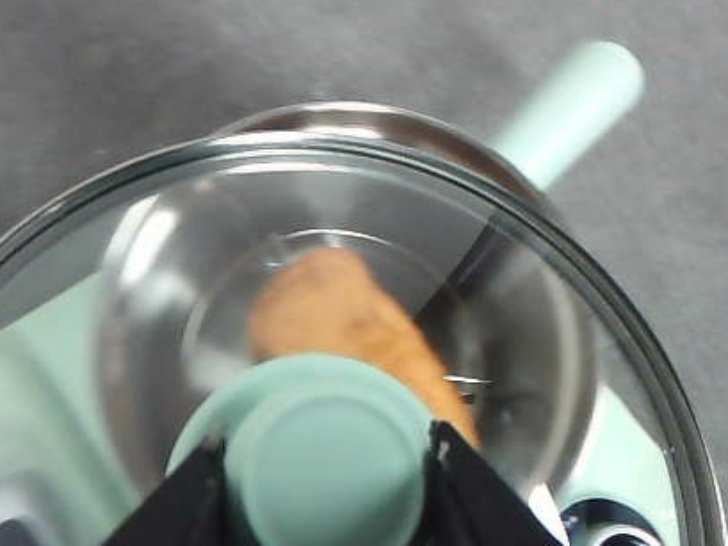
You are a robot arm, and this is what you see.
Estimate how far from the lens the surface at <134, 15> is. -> About 43 cm
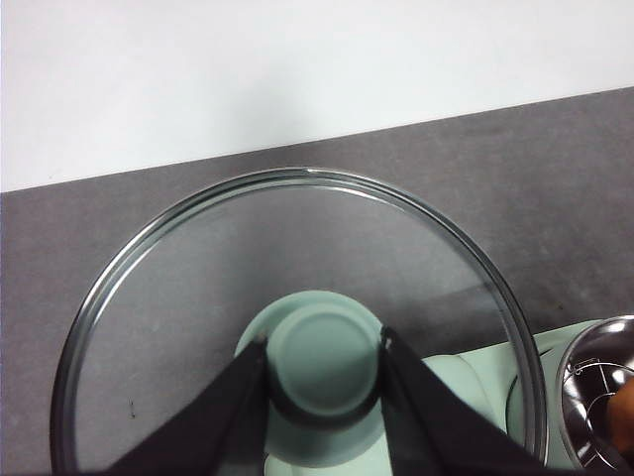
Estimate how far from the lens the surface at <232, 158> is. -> About 57 cm
